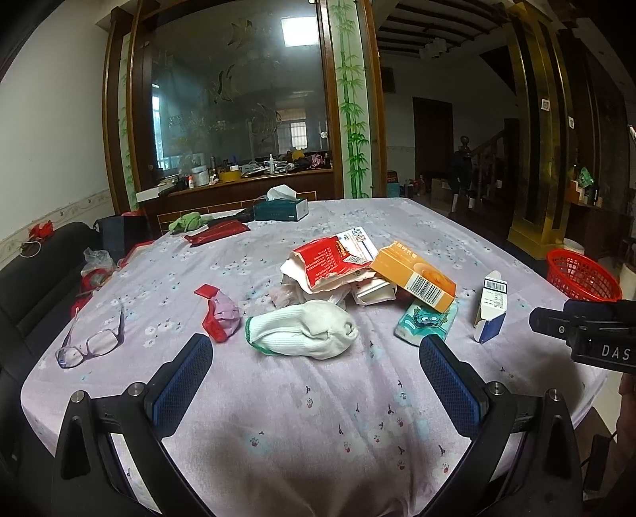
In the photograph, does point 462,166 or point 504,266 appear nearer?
point 504,266

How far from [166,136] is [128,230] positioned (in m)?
0.67

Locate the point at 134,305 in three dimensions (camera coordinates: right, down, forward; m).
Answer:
(-0.320, 0.072, 0.339)

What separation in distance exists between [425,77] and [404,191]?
2.58 m

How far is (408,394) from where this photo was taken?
0.585ft

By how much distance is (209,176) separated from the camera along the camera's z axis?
1.27 metres

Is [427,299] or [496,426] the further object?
[427,299]

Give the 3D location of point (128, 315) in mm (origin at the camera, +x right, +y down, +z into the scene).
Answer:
(-310, 84, 310)

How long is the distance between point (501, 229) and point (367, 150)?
1.89m

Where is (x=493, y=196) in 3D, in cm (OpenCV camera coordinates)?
(251.2, -97.1, 271.2)

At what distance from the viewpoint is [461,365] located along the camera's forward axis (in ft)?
0.24

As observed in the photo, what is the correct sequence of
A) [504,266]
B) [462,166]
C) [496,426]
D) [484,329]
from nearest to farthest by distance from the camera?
[496,426] → [484,329] → [504,266] → [462,166]

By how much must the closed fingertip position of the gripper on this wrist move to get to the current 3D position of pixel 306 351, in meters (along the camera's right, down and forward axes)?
(-0.009, 0.047, 0.090)

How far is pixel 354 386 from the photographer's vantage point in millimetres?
197

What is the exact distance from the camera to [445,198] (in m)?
3.33

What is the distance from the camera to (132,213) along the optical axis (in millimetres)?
1165

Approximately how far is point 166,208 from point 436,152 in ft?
16.32

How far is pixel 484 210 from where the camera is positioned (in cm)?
260.5

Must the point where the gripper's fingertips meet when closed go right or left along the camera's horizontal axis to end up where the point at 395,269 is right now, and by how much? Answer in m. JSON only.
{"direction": "right", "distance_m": 0.088}

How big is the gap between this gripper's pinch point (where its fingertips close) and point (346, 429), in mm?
97

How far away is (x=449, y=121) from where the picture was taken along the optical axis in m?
3.93

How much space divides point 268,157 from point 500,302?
135.6 centimetres

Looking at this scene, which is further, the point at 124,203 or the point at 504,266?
the point at 124,203

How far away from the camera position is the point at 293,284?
305mm

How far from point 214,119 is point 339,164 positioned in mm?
802

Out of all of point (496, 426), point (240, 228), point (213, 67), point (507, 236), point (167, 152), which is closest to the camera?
point (496, 426)

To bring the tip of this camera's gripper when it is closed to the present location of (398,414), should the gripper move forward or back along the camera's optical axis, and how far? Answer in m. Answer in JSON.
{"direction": "forward", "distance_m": 0.030}
